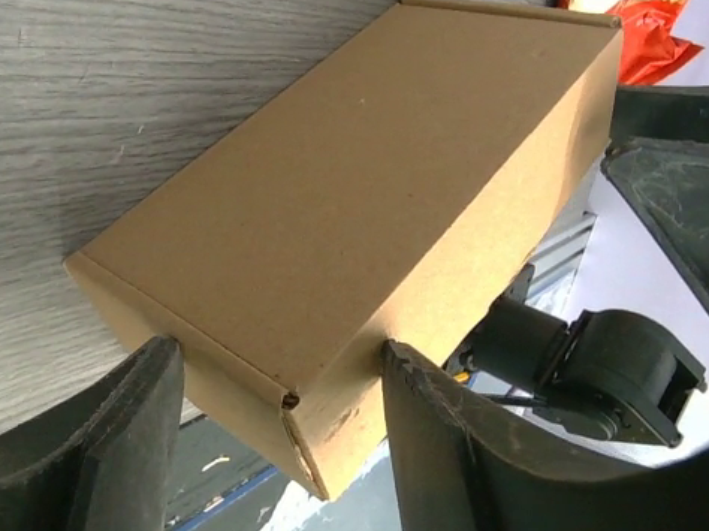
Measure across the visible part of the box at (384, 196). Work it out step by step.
True span ≈ 10.3 cm
Opposite edges: (268, 103), (501, 289)
Span in pixels = sqrt((501 - 268)^2 + (289 - 103)^2) = 298 px
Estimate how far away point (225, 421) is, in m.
0.163
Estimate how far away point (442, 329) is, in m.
0.173
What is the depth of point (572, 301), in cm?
72.7
